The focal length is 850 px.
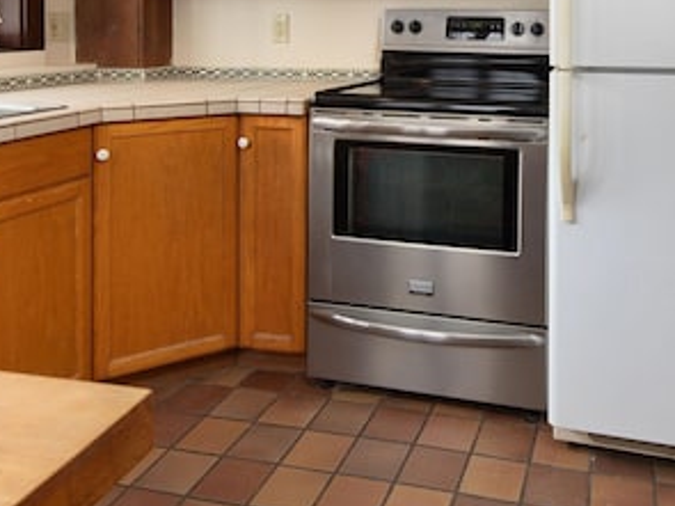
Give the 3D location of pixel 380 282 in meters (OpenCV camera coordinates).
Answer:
(0.13, 0.08, 2.55)

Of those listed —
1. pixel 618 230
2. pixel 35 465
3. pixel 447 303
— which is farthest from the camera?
pixel 447 303

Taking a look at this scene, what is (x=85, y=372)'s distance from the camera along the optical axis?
8.66ft

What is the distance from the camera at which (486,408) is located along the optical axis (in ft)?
8.24

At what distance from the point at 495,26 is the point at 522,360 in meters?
1.11

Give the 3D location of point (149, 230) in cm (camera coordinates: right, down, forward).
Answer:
(-54, -8, 267)

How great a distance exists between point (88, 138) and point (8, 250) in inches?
16.0

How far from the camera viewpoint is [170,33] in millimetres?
3440

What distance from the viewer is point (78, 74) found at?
3.33 metres

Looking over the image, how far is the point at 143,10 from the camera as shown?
10.7ft

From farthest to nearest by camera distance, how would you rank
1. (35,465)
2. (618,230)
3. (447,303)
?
(447,303), (618,230), (35,465)

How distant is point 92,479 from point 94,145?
206cm

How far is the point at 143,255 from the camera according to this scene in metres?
2.69

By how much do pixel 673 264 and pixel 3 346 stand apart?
1.68 metres

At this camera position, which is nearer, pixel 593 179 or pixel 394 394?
pixel 593 179

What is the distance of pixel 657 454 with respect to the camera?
2109 millimetres

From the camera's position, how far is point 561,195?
2.07 m

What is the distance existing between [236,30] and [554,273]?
1.77 meters

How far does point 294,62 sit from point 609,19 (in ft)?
5.07

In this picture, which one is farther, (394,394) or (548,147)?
(394,394)

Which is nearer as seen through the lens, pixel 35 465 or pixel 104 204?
pixel 35 465

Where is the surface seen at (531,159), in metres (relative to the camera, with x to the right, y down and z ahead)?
(0.53, -0.25, 2.25)

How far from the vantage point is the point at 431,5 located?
2.96m
